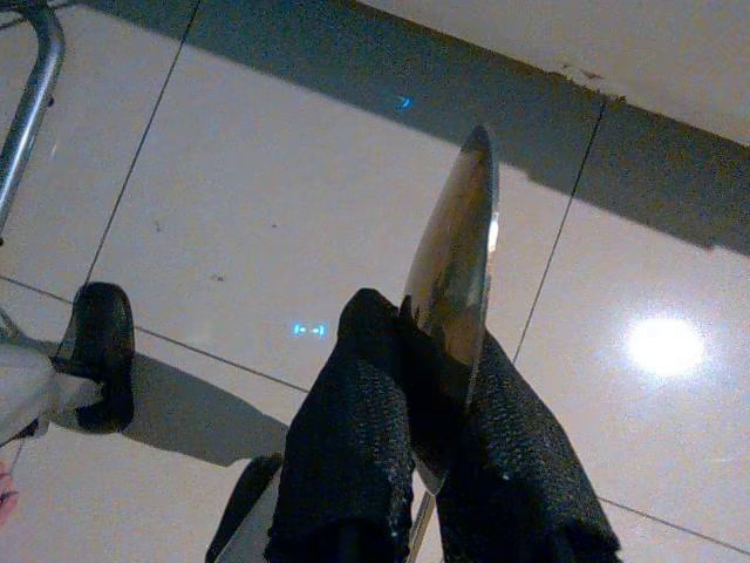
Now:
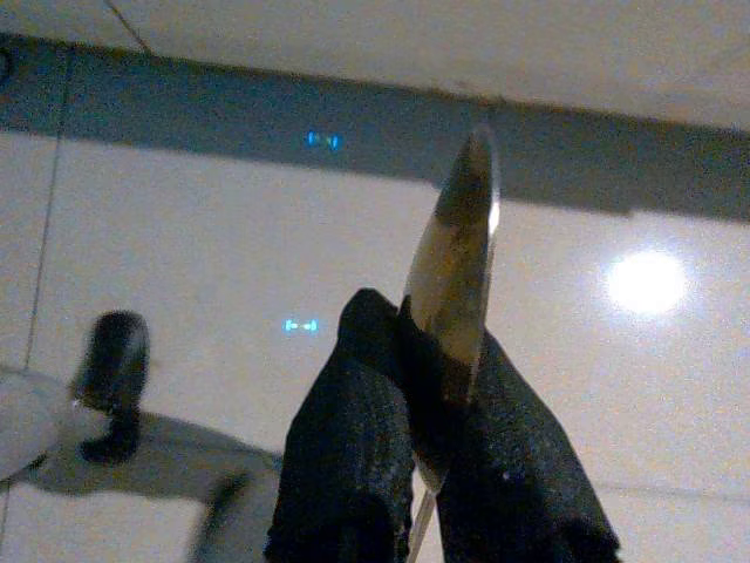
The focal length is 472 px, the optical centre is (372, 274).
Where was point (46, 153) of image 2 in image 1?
[164, 50]
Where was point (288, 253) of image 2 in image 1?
[373, 198]
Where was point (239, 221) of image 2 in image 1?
[333, 156]
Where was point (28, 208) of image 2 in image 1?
[137, 98]
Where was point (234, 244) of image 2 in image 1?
[323, 177]
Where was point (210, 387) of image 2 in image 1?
[272, 305]
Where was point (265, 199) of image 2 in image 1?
[362, 142]
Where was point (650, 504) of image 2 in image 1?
[659, 511]
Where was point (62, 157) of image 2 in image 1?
[179, 58]
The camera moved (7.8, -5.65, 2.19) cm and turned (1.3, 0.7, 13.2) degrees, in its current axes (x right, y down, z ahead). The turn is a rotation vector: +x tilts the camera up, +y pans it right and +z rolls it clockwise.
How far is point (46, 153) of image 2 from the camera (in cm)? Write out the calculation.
Match in image 1: (164, 50)
Lens distortion: small
Without the rotation = (164, 50) rotated by (-1.3, -0.7, -13.2) degrees = (115, 115)
Disparity in x = 115 - 46 = 69 px
Pixels from centre = 115 - 372 = -257 px
Depth = (focal length * move right - pixels from centre * move ahead) / disparity = (472 * 7.8 - (-257) * 2.19) / 69 = (3681.6 - (-562.83)) / 69 = 4244.43 / 69 = 61.5 cm
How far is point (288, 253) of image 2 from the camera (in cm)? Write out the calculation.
Match in image 1: (373, 198)
Lens distortion: small
Without the rotation = (373, 198) rotated by (-1.3, -0.7, -13.2) degrees = (351, 211)
Disparity in x = 351 - 288 = 63 px
Pixels from centre = 351 - 372 = -21 px
Depth = (focal length * move right - pixels from centre * move ahead) / disparity = (472 * 7.8 - (-21) * 2.19) / 63 = (3681.6 - (-45.99)) / 63 = 3727.59 / 63 = 59.2 cm
